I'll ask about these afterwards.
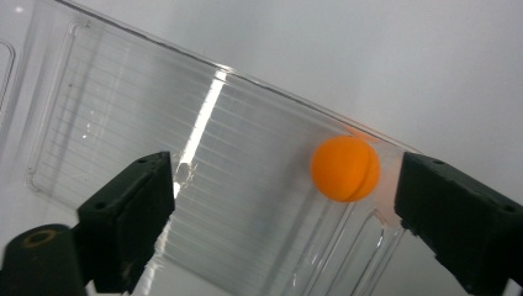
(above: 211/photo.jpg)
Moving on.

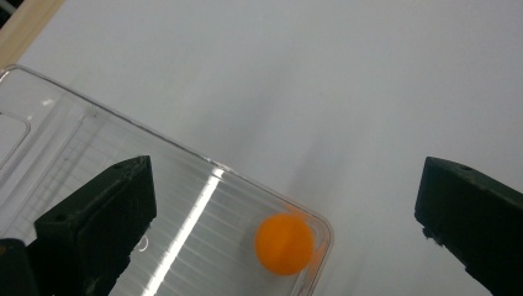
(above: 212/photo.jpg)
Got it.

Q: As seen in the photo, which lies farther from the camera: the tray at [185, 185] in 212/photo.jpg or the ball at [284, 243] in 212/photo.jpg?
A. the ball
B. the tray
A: B
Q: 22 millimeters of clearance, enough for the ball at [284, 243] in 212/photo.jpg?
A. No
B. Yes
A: A
